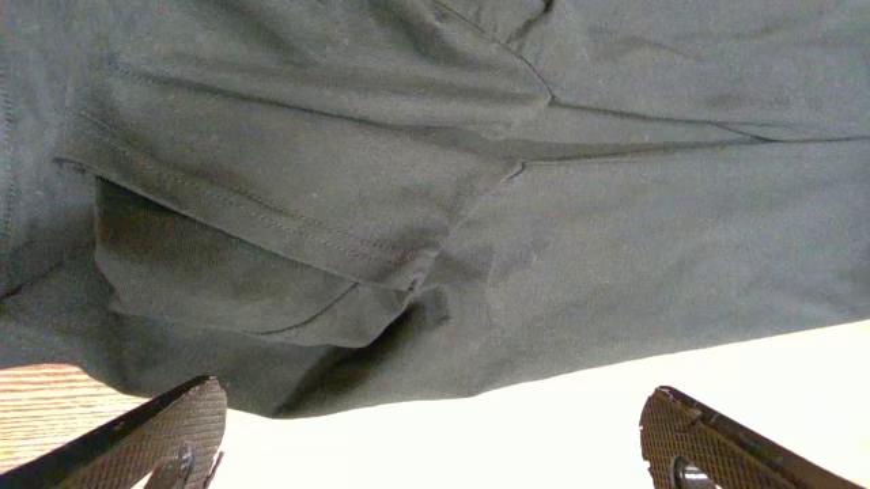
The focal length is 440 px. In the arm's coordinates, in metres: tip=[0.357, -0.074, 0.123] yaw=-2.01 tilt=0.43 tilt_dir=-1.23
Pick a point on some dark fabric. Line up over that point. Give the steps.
Dark fabric: pixel (449, 197)
Where the gripper would land: (352, 273)
Error right in the picture ≈ 0.050 m
Error up in the picture ≈ 0.037 m
Picture right, in the arm's axes = (cos(yaw), sin(yaw)) = (cos(-2.01), sin(-2.01)) = (-0.425, -0.905)
Picture up, in the arm's axes = (-sin(yaw), cos(yaw)) = (0.905, -0.425)
Move = error right * picture right + error up * picture up = 0.050 * (-0.425, -0.905) + 0.037 * (0.905, -0.425) = (0.012, -0.061) m
New position = tip + move = (0.357, -0.074) + (0.012, -0.061) = (0.369, -0.135) m
Distance to move = sqrt(0.012^2 + (-0.061)^2) = 0.062 m
Lined up to begin with (within 0.02 m)? 0.062 >= 0.02, so no
